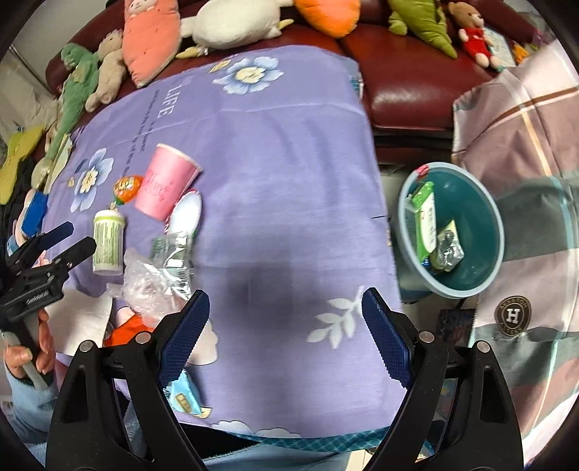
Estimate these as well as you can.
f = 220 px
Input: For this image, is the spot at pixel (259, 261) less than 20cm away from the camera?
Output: Nope.
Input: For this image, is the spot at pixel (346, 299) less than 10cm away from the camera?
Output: Nope.
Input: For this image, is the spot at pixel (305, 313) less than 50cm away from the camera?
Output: Yep.
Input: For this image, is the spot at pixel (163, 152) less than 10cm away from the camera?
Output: Nope.
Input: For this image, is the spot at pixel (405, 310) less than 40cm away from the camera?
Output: Nope.
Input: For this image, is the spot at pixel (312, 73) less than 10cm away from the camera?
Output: Nope.
